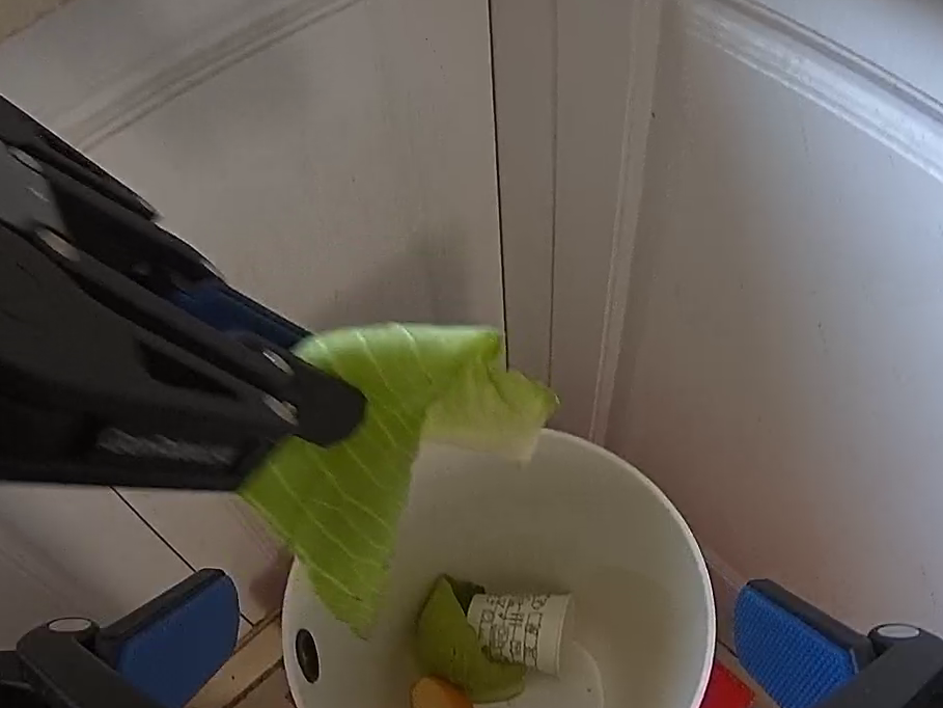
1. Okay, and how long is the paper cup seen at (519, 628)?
0.081 metres.
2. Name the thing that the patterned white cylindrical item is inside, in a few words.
A white bin
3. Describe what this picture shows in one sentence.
A black gripper holds a green leaf over a white bin containing another green leaf, a patterned white cylindrical item and something orange, in front of white panels.
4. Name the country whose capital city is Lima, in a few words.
Peru
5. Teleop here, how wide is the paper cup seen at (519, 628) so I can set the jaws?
0.055 metres.
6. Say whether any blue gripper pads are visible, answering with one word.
Yes
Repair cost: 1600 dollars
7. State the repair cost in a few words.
1600 dollars
